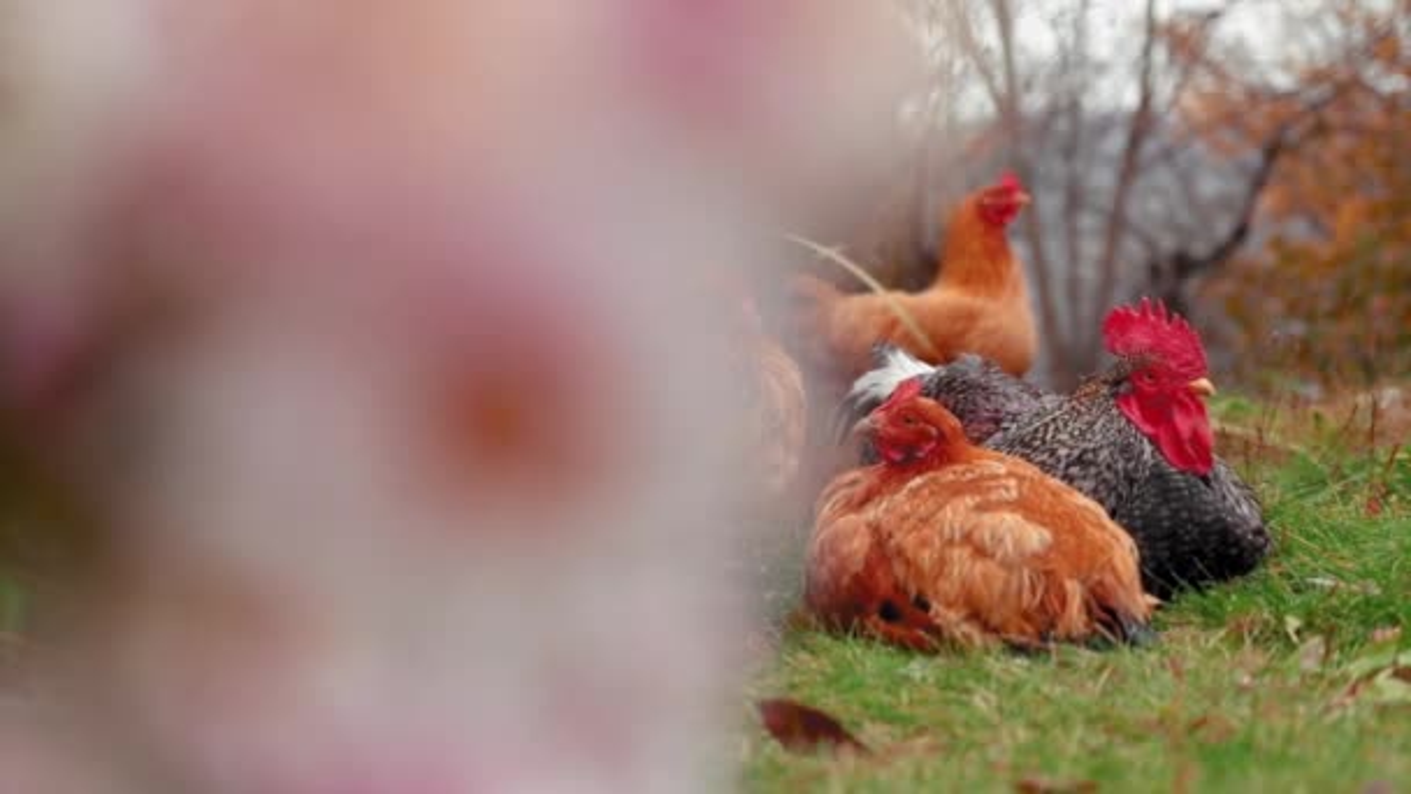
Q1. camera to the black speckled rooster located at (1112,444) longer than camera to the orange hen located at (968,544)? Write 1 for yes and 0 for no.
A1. 1

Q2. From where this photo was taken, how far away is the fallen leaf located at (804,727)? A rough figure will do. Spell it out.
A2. one thousand eight hundred ninety-eight millimetres

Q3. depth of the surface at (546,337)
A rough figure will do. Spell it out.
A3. one thousand one hundred thirty-four millimetres

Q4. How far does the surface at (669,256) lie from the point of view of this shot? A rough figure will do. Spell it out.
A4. one thousand one hundred forty-three millimetres

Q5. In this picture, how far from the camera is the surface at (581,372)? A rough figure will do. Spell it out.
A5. one thousand one hundred forty millimetres

